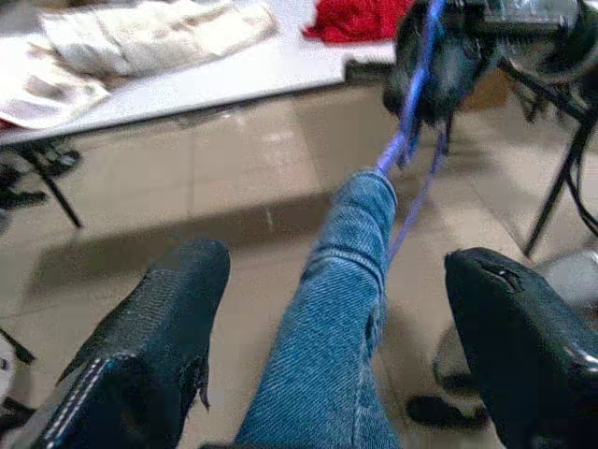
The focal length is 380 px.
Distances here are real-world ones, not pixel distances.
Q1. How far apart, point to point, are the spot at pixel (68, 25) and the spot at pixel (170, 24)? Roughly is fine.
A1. approx. 9 inches

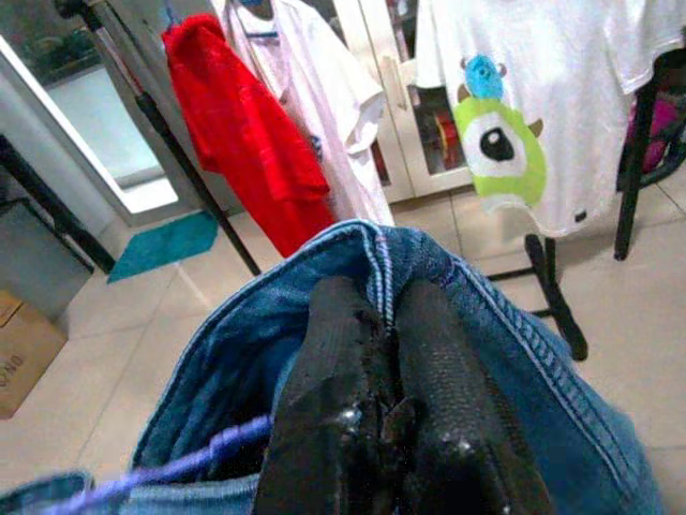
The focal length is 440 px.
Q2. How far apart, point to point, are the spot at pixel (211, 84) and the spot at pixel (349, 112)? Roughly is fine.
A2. approx. 10 inches

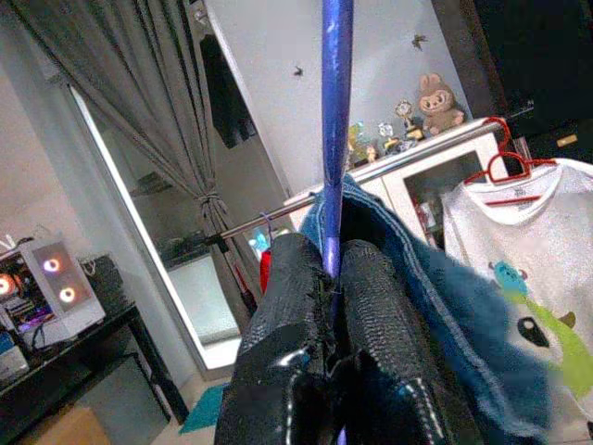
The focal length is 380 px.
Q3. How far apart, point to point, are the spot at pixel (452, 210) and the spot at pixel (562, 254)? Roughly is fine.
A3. approx. 9 inches

